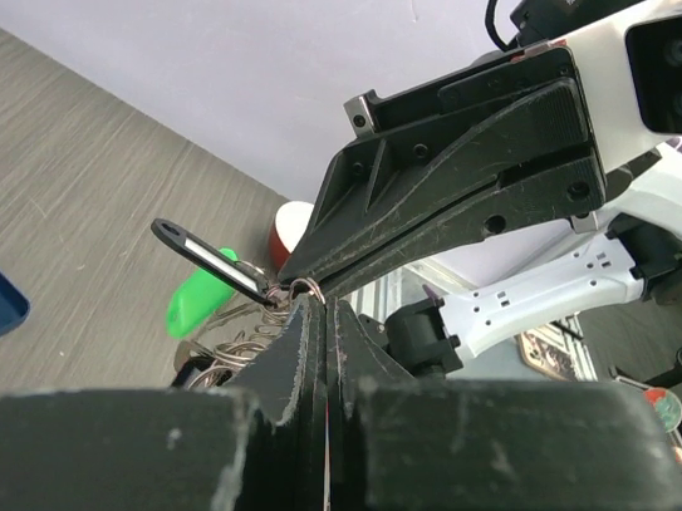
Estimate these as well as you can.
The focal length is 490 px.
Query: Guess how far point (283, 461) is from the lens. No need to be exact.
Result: Looks like 5 cm.
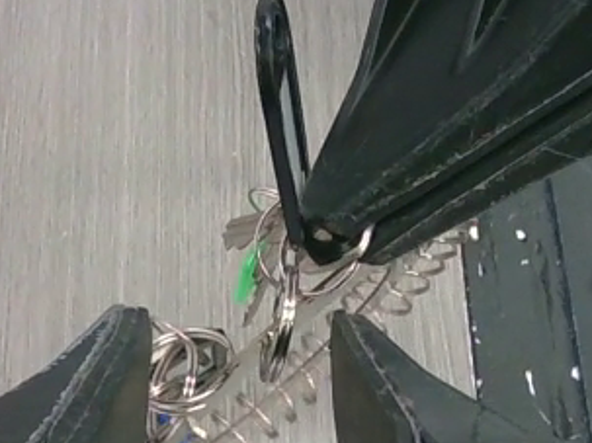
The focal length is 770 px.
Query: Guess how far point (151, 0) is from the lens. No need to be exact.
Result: Looks like 50 cm.
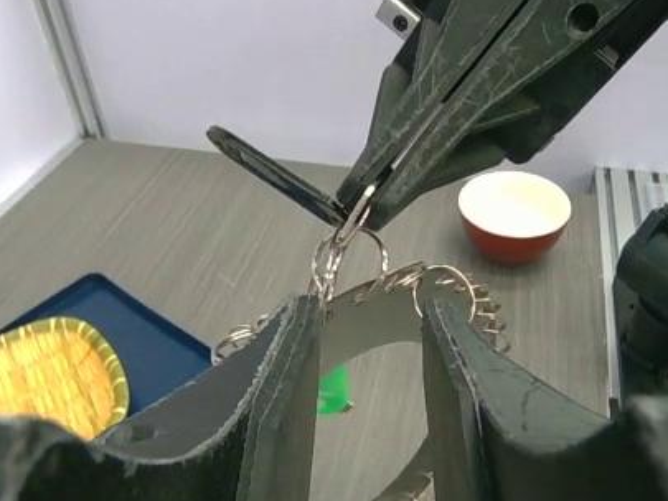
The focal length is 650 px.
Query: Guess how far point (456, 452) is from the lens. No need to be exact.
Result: Looks like 9 cm.
